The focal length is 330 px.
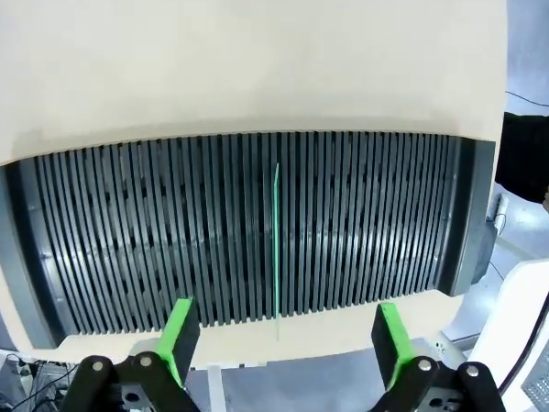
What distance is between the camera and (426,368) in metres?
0.09

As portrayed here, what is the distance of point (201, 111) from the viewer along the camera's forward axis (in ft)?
0.87

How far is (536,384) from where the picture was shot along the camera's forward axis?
2.026ft

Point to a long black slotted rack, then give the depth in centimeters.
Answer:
(171, 226), 26.4 centimeters

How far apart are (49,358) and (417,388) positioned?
401 mm

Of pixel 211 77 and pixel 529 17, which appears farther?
pixel 529 17

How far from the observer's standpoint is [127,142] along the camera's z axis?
23.8 cm

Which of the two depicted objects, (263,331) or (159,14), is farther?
(263,331)

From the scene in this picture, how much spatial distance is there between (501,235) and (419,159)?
181.6cm

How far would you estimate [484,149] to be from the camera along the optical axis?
0.28 meters

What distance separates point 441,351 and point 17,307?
817 millimetres

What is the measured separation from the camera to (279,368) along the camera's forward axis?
1.54 m

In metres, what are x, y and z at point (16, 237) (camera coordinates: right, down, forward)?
(-0.218, 0.024, 0.214)

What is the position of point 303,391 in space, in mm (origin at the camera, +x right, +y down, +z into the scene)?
(163, 1046, 1647)

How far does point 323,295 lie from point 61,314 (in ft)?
0.87

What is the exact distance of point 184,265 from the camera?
275 mm

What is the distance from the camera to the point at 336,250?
0.31 m

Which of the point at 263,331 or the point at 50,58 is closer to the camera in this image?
the point at 50,58
